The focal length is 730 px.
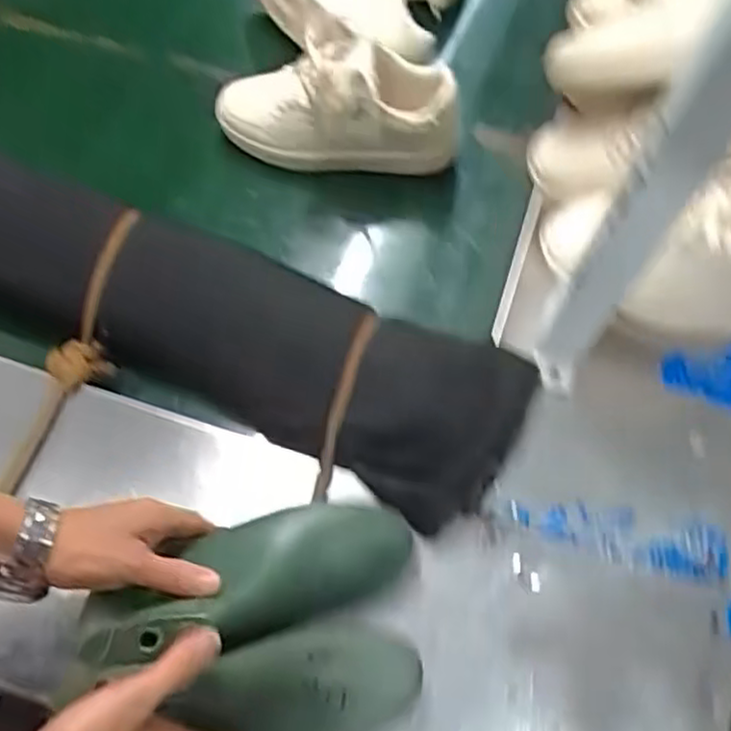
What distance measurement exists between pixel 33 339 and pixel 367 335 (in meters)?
0.36

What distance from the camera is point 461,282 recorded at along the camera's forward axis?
75.1 centimetres

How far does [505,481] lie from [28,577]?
1.196 feet

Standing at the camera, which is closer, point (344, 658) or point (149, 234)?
point (344, 658)

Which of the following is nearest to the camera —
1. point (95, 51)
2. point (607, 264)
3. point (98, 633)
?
point (98, 633)

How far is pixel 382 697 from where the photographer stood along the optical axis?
1.647 ft

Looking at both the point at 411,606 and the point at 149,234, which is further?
the point at 149,234

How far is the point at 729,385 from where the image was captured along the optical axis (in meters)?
0.67

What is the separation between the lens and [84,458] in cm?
65.0

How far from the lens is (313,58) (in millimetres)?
725

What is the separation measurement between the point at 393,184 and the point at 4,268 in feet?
1.39

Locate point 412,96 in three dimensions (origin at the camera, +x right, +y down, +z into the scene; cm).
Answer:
(4.7, -27.1, 73.3)

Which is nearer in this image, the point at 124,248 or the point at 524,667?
the point at 524,667

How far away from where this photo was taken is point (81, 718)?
0.40 meters

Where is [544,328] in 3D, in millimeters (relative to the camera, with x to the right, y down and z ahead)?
(156, -32, 630)

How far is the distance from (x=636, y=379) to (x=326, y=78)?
411 millimetres

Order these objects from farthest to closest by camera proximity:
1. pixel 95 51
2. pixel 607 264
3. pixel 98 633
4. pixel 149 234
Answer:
1. pixel 95 51
2. pixel 149 234
3. pixel 607 264
4. pixel 98 633

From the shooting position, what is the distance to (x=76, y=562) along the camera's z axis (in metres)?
0.45

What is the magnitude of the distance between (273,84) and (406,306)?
0.894 ft

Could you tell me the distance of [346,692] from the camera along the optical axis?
1.643 feet

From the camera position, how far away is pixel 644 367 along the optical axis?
69.3cm

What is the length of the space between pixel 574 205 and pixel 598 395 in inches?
6.92

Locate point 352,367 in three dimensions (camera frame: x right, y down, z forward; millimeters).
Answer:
(-11, 2, 632)
